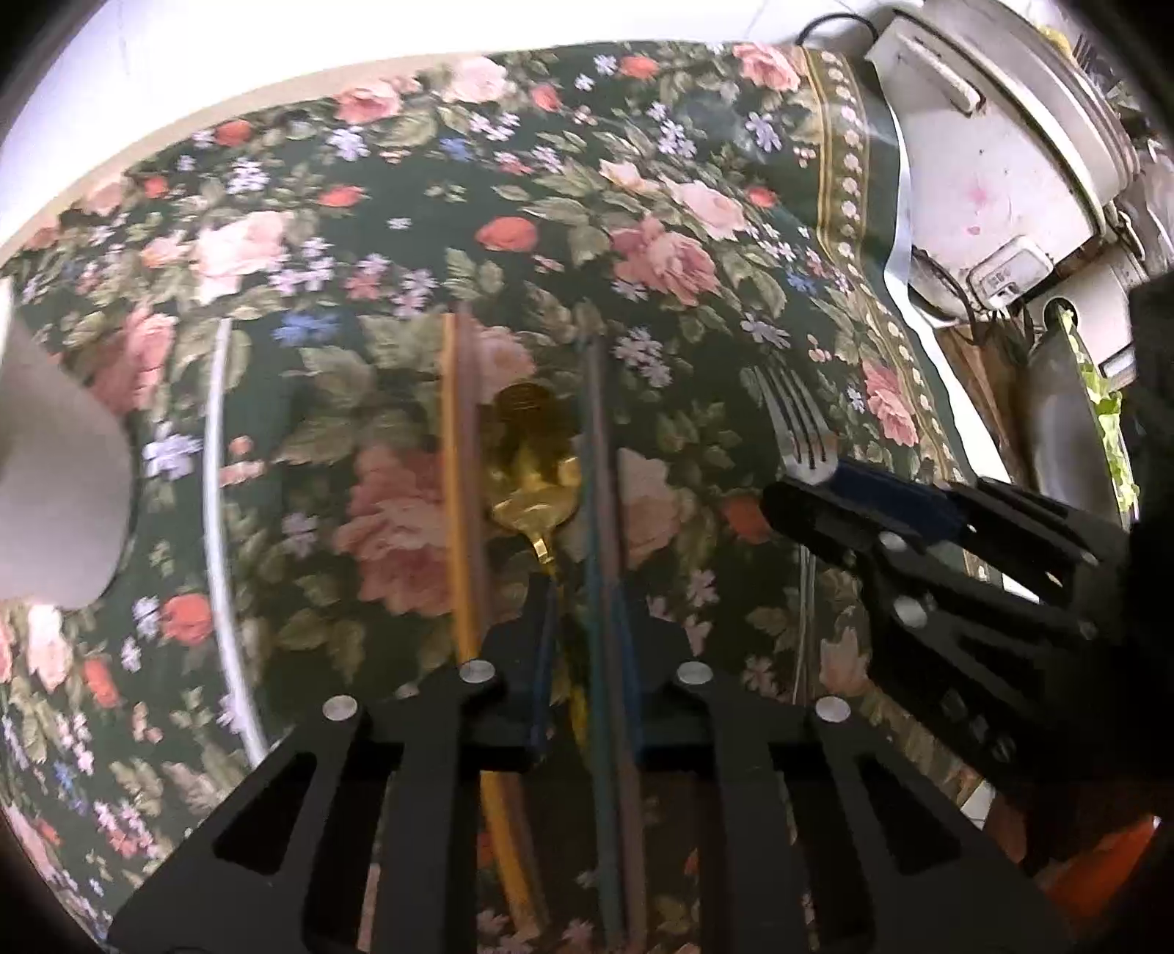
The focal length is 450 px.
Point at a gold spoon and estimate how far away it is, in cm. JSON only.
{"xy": [532, 465], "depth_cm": 14.7}
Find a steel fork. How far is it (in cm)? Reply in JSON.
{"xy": [805, 439], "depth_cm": 13.9}
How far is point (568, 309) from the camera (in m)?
0.17
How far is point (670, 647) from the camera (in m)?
0.09
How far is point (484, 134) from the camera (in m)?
0.20
